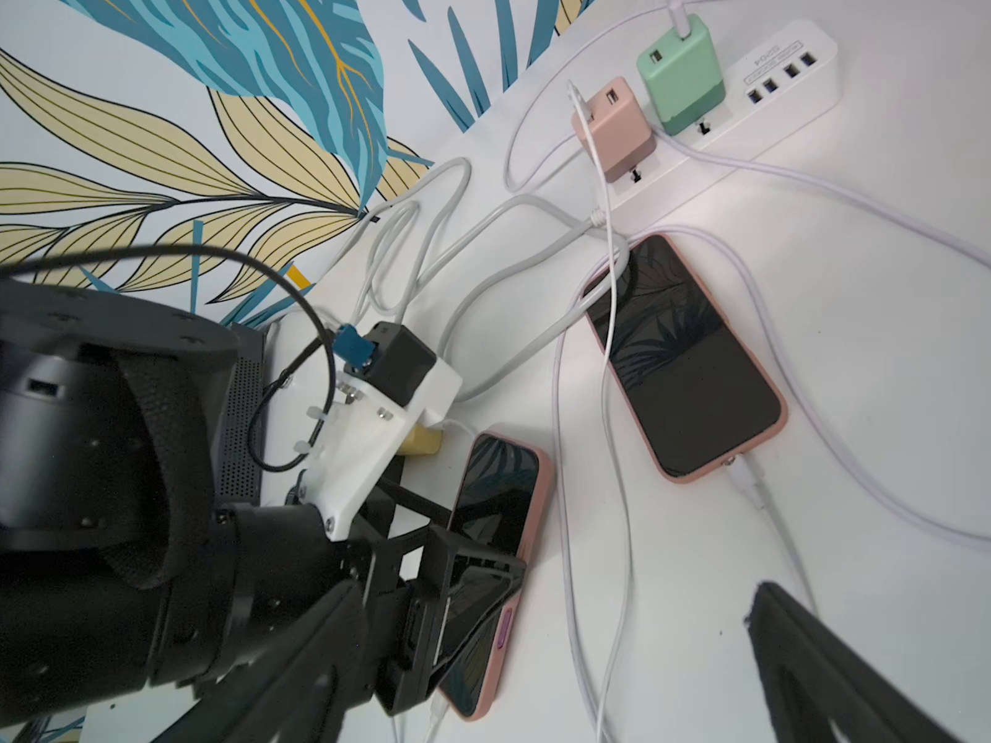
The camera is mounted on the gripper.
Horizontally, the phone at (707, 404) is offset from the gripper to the right.
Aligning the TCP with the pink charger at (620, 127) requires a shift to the right.
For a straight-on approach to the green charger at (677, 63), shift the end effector 70 millimeters to the right and 127 millimeters up.
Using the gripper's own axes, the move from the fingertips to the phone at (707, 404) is 83 millimeters to the right, 33 millimeters down and 136 millimeters forward.
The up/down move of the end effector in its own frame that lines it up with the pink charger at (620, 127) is 96 millimeters up.
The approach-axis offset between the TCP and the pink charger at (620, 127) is 238 millimeters.
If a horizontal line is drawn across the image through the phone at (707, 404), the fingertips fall below it.
